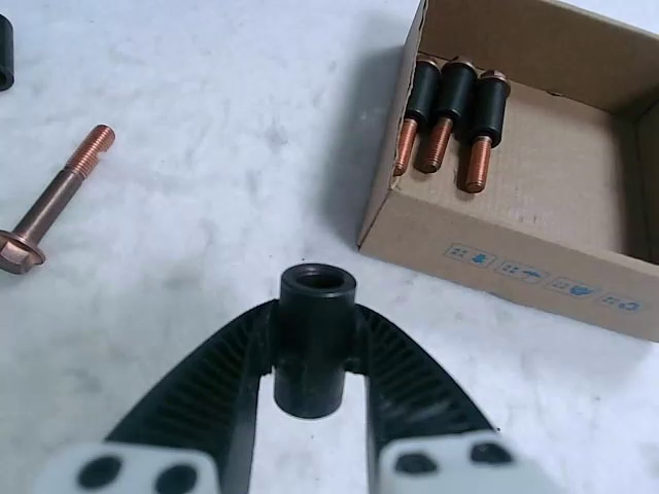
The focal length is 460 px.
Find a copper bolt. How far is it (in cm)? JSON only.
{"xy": [481, 148], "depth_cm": 23.2}
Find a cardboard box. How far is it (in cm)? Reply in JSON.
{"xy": [582, 151], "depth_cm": 26.2}
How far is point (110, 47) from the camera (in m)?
0.240
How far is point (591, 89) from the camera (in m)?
0.268
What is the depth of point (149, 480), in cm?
7.1
